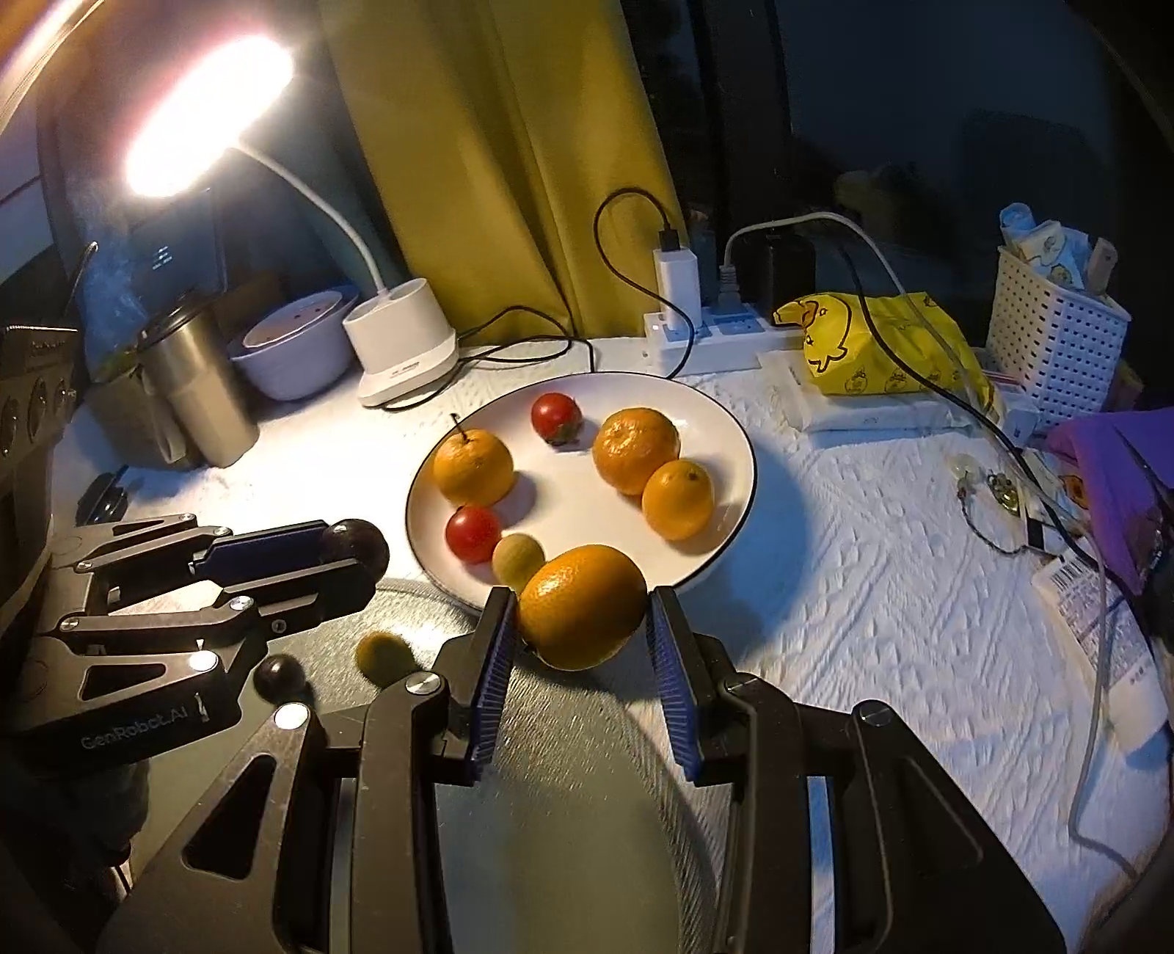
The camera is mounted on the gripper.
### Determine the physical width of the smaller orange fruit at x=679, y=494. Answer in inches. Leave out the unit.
1.3

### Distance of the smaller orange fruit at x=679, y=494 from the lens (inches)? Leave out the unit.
7.4

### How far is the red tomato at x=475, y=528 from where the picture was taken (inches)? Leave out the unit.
8.1

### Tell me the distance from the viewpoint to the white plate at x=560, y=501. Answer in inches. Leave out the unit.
9.5

